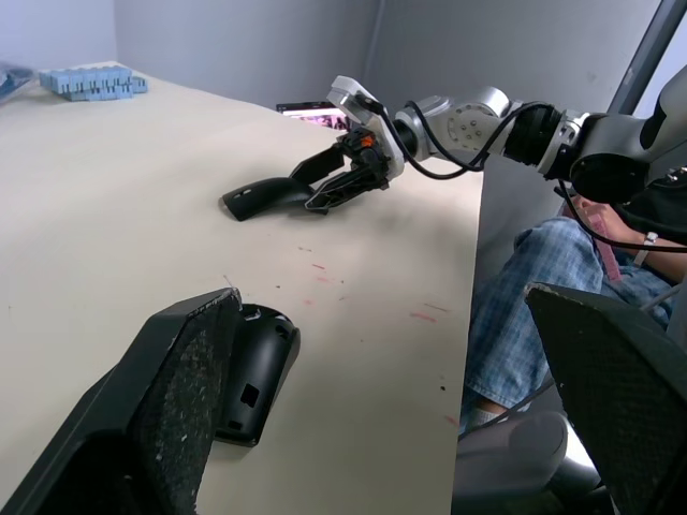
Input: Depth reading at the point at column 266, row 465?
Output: 8.3 inches
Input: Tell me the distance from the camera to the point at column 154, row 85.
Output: 34.2 inches
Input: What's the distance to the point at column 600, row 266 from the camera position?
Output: 33.9 inches
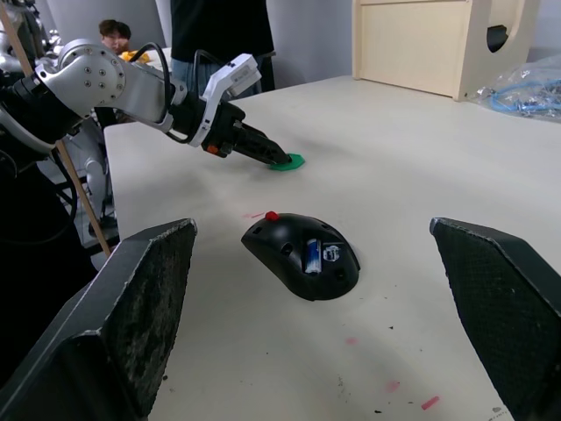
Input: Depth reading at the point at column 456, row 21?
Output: 23.4 inches
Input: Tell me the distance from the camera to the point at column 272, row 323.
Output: 9.3 inches
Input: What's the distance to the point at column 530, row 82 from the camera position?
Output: 21.4 inches
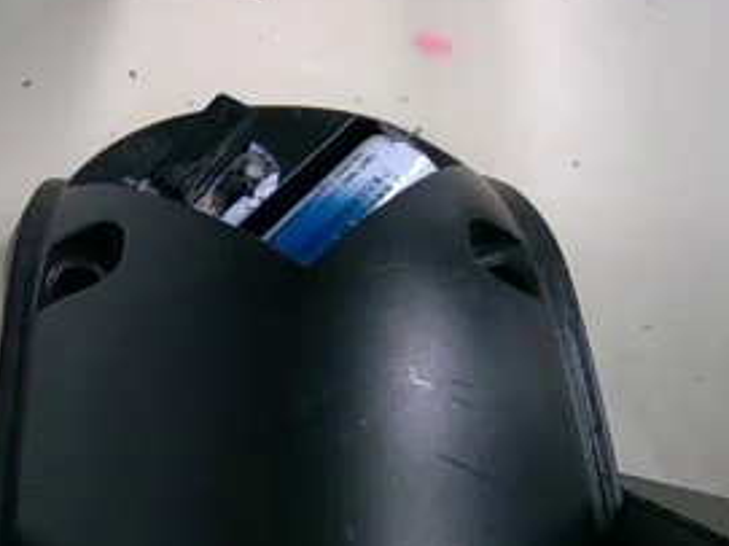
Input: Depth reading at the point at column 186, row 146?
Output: 4.6 inches
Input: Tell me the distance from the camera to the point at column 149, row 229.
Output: 4.2 inches
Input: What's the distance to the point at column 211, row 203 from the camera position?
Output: 4.3 inches
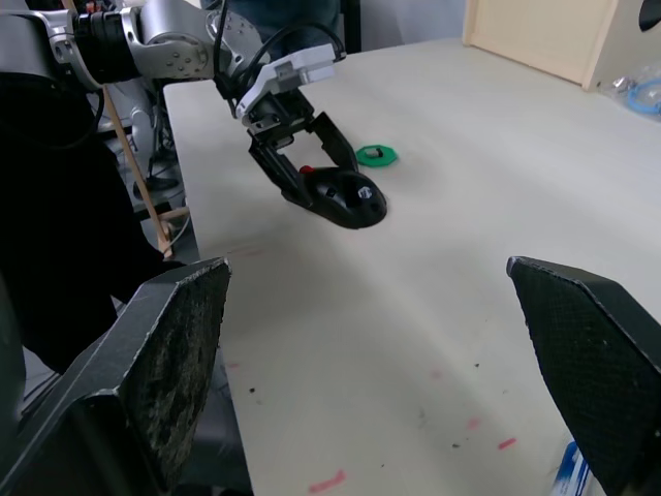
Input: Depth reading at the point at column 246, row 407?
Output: 9.7 inches
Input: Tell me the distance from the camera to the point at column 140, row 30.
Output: 13.3 inches
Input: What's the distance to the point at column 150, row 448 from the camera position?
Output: 2.4 inches
